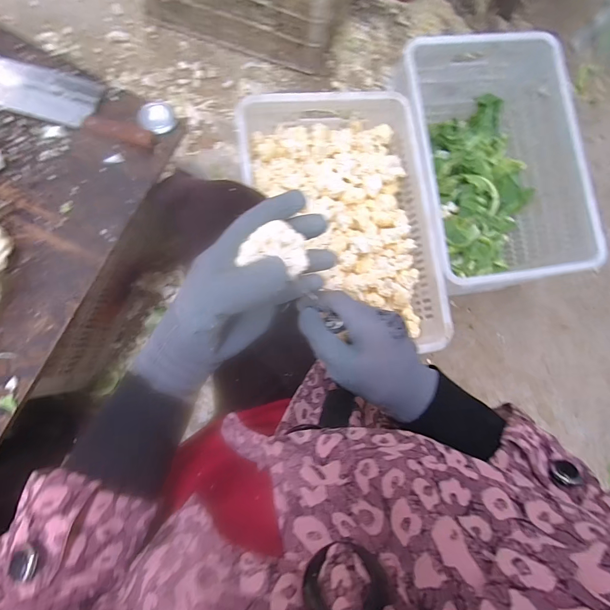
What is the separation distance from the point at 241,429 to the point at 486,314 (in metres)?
0.938

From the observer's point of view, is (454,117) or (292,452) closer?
(292,452)

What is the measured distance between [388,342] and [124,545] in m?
0.270

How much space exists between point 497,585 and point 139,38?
4.422 ft

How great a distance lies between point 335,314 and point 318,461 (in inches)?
4.88

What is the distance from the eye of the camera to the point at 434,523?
0.623 feet

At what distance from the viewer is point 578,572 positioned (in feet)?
0.544

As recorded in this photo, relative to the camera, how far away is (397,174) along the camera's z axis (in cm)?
75.5

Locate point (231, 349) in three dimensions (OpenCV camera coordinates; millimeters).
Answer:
(-66, 40, 312)

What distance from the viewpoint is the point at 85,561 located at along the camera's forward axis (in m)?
0.253

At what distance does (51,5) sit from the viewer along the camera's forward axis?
3.259 ft

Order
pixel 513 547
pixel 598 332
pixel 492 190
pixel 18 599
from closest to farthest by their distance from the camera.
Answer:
pixel 513 547 < pixel 18 599 < pixel 492 190 < pixel 598 332

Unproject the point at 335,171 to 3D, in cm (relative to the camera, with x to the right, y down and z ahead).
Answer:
(6.7, -29.4, 77.0)

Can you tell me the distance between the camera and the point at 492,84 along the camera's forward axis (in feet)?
3.262

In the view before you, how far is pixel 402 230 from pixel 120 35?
990 mm

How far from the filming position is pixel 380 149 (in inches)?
31.86

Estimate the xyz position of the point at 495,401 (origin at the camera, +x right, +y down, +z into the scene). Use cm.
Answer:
(54.1, 27.5, 100.0)

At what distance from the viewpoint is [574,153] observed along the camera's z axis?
0.790 m

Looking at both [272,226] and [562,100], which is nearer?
[272,226]

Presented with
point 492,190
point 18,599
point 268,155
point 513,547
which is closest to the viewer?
point 513,547

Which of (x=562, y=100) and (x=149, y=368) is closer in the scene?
(x=149, y=368)

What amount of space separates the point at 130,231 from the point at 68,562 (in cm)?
66.0

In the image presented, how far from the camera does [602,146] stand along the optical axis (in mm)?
1181
